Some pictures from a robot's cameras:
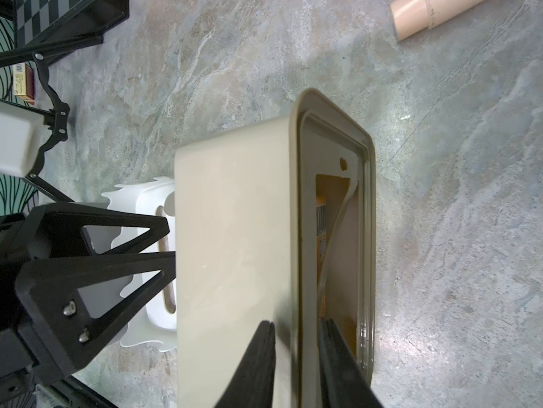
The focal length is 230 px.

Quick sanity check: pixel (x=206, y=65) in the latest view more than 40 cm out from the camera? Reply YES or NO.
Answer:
NO.
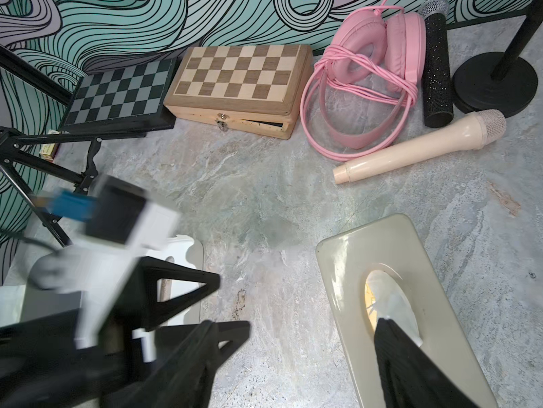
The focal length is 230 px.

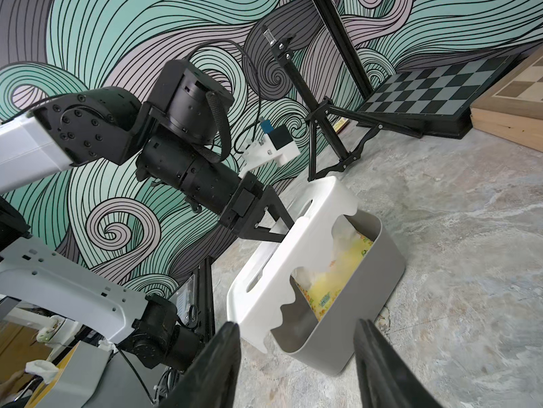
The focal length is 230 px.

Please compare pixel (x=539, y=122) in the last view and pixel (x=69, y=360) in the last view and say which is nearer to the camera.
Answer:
Pixel (x=539, y=122) in the last view.
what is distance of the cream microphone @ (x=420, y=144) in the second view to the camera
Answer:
31.1 cm.
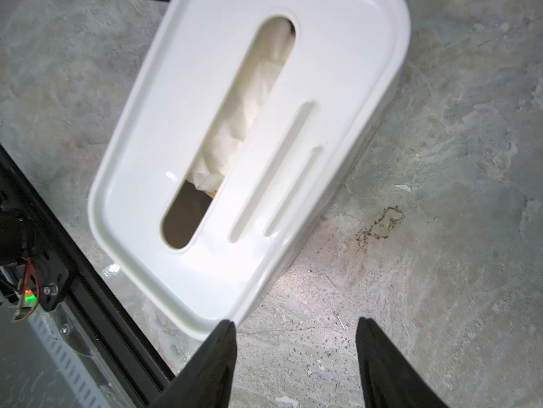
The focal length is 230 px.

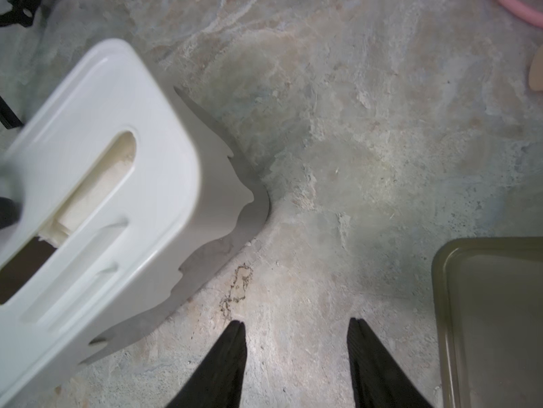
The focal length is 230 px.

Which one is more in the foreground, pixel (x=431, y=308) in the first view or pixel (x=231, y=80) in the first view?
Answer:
Pixel (x=431, y=308) in the first view.
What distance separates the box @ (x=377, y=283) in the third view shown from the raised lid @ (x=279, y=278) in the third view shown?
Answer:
12.5 cm.
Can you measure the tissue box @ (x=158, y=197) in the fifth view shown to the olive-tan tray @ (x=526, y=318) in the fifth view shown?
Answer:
19.5 cm.
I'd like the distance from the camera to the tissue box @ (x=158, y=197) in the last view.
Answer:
10.7 cm.
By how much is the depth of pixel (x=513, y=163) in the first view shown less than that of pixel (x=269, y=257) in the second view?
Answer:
23.0 cm.
